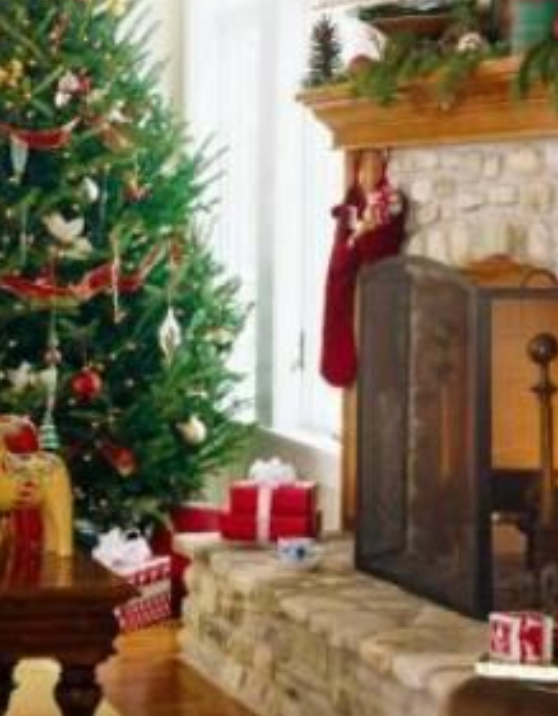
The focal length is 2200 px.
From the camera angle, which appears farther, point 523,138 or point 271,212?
point 271,212

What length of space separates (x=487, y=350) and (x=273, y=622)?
1.09m

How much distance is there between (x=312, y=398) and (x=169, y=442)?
886mm

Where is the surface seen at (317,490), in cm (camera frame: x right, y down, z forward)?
(12, 43, 714)

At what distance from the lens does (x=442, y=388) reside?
5569 millimetres

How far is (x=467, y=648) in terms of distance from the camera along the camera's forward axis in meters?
5.04

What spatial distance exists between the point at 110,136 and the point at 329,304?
1015 mm

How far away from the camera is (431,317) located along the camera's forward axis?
5.64 meters

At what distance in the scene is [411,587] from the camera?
18.7 ft

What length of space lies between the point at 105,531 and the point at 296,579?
1192mm

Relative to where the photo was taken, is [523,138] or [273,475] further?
[273,475]

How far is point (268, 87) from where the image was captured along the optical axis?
25.7 feet

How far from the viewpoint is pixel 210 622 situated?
251 inches

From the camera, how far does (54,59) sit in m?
6.81

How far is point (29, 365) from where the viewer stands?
6784 millimetres

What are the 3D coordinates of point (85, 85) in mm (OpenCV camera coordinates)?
(-601, -848, 6809)

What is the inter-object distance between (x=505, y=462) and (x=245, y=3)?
11.1 ft

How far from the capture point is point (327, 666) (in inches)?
213

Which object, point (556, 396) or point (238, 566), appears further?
point (238, 566)

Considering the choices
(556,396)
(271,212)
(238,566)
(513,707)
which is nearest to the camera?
(513,707)

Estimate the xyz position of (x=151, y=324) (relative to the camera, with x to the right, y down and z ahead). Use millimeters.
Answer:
(-406, -106, 6995)

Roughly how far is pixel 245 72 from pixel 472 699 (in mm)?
5268

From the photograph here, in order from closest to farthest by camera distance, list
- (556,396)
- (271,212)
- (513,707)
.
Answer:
1. (513,707)
2. (556,396)
3. (271,212)
